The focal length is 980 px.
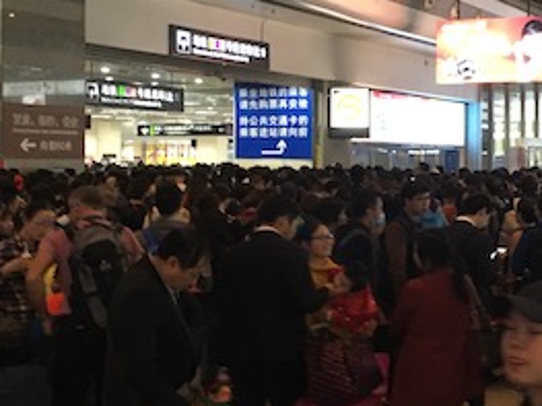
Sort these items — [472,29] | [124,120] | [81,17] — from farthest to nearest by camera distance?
[124,120]
[472,29]
[81,17]

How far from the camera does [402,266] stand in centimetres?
645

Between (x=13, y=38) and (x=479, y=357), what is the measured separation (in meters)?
8.26

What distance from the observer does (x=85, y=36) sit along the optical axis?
13.3 m

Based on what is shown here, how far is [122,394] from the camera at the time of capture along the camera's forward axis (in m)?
3.86

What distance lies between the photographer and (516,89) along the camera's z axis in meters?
27.3

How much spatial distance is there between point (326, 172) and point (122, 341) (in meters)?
9.43

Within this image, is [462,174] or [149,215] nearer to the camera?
[149,215]

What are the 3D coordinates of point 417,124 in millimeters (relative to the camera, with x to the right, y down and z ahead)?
(3405, -1824, 22653)

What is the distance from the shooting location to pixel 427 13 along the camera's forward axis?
698 inches

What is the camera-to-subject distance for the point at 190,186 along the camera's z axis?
9360mm

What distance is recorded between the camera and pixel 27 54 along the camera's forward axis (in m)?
12.0

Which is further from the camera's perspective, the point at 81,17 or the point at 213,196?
the point at 81,17

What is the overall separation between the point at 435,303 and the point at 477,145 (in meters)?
21.0

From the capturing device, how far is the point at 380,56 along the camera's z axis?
20357 mm

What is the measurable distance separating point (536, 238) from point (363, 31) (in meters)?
12.0

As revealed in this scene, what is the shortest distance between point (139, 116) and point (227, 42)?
14993 mm

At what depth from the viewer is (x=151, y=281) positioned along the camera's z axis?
3.86 meters

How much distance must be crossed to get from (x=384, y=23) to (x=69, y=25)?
19.4ft

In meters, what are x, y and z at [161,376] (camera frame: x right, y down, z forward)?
(-0.41, 0.66, 3.84)

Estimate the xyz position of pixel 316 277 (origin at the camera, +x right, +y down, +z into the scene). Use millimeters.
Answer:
(270, 434, 5792)

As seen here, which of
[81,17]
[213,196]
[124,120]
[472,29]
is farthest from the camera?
[124,120]

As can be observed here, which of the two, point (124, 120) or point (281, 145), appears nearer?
point (281, 145)
